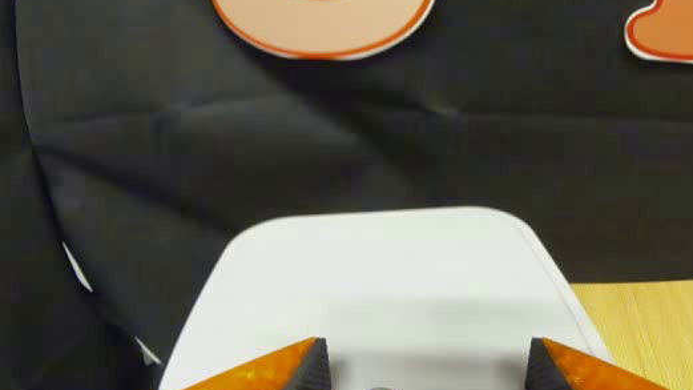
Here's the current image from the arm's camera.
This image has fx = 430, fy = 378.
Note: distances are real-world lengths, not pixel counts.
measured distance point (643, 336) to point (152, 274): 81 cm
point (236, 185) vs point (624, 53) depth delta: 24 cm
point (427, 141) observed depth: 45 cm
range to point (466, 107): 41 cm
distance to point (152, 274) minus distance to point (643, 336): 25 cm
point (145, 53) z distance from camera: 46 cm
